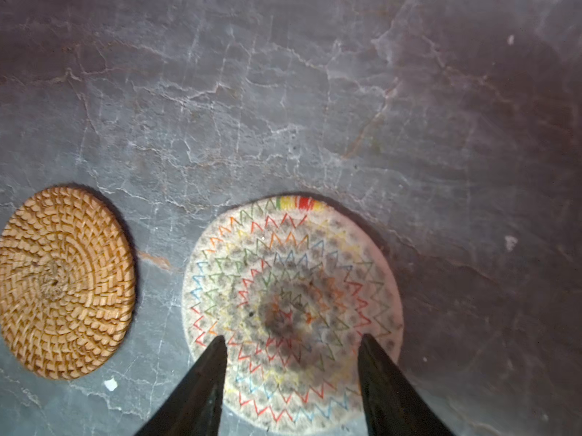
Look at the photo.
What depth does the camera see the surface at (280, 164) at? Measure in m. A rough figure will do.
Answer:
0.12 metres.
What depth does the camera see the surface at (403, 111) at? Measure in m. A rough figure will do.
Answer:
0.11 metres.
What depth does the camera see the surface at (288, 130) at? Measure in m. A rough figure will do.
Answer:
0.12 metres.
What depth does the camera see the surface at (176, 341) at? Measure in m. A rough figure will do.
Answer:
0.14 metres.
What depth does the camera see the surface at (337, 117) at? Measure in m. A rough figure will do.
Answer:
0.12 metres.
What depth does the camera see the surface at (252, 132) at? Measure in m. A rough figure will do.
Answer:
0.13 metres.
